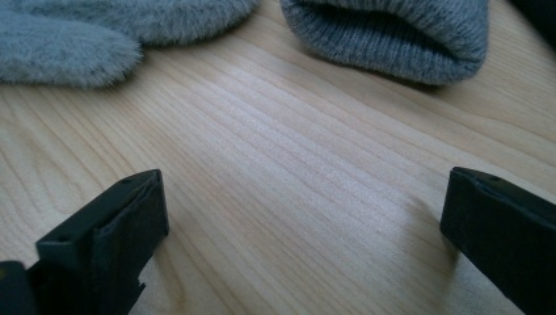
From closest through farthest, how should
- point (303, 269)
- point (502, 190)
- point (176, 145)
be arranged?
point (502, 190)
point (303, 269)
point (176, 145)

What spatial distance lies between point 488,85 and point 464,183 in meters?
0.077

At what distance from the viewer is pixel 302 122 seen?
0.116m

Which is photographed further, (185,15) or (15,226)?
(185,15)

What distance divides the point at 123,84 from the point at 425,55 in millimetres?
127

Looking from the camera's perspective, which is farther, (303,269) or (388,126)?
(388,126)

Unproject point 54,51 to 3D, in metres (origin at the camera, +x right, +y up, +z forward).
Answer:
(-0.087, 0.041, 0.111)

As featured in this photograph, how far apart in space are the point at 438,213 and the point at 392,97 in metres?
0.051

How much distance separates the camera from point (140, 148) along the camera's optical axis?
0.111 m

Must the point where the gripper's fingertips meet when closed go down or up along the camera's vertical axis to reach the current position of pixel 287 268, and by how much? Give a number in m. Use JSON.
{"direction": "down", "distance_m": 0.029}

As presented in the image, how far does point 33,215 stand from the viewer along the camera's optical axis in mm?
99

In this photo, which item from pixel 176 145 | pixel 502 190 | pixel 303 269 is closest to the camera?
pixel 502 190

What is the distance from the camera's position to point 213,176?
0.106 metres

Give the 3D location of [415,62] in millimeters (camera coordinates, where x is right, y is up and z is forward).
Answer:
(55, 38, 113)

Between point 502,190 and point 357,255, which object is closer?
point 502,190

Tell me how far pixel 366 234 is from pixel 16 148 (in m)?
0.137

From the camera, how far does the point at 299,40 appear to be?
0.138m

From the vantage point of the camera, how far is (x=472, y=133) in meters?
0.114

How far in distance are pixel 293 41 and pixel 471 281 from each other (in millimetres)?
119

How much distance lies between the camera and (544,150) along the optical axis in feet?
0.361

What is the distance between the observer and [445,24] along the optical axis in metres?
0.098

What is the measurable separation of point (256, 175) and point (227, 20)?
0.254 feet

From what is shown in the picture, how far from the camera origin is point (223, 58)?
0.435 feet

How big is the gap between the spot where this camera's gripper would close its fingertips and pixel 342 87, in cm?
4.4

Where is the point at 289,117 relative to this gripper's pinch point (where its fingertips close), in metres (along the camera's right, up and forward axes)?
(-0.004, 0.023, 0.005)

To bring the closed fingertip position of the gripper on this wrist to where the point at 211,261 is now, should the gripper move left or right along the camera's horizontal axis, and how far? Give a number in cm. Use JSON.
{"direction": "left", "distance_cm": 3.0}

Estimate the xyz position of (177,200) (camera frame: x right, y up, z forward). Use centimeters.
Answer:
(-3.6, -1.5, 10.1)
